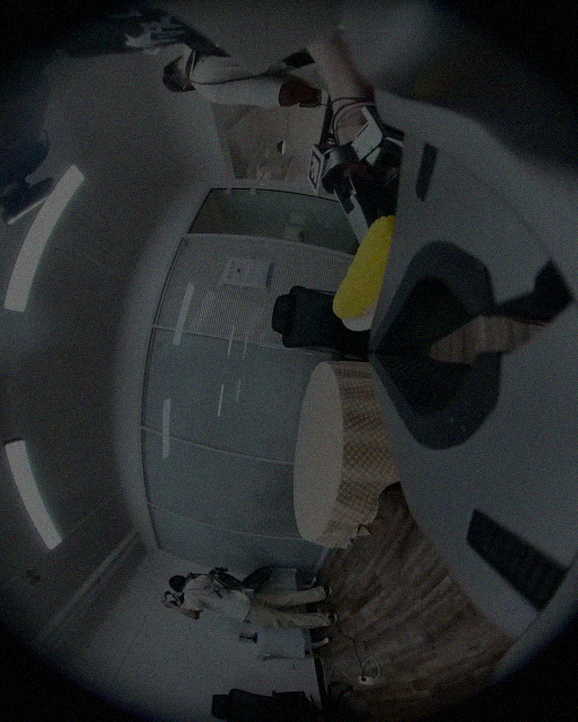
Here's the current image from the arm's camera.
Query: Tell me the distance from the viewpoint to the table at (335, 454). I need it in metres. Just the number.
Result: 0.53
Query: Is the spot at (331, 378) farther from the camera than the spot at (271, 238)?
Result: no
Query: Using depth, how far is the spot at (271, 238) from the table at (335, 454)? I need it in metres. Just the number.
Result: 1.97
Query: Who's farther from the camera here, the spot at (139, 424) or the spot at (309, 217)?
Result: spot at (309, 217)
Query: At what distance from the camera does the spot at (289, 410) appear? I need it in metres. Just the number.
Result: 1.53
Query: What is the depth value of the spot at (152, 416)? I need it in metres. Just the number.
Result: 1.47
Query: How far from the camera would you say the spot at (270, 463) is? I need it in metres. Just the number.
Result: 1.50
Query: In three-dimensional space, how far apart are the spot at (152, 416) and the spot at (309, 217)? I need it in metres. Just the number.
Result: 2.90
